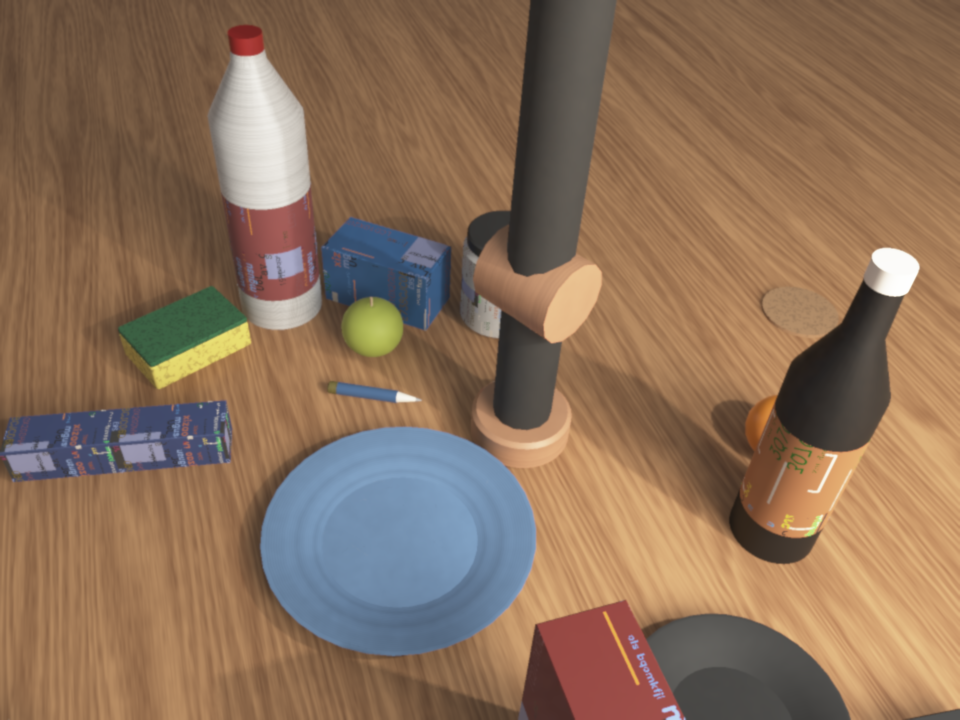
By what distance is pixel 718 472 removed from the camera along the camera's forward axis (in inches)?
33.20

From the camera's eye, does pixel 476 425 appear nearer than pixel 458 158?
Yes

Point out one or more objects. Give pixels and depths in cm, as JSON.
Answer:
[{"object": "plate", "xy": [398, 541], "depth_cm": 76.4}, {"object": "coaster", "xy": [799, 312], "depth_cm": 101.8}]

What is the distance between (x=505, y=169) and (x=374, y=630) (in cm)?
71.8

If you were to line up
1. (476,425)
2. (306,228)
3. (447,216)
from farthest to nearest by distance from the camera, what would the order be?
(447,216), (306,228), (476,425)

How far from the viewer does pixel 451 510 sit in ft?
2.594

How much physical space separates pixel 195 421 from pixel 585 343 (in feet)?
1.361

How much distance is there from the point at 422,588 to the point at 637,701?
0.931 feet

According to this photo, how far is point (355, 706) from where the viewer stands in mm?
661

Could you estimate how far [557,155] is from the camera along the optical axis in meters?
0.625

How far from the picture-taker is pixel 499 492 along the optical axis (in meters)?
0.796

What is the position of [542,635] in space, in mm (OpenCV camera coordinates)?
(36, 158, 507)

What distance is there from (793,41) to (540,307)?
1.147 meters

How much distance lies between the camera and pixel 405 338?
95.9 centimetres

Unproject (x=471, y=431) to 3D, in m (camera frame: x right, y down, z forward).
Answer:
(-0.008, 0.069, 0.855)

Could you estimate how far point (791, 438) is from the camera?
681 mm

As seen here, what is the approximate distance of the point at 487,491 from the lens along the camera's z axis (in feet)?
2.621

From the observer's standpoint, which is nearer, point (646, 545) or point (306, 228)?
point (646, 545)
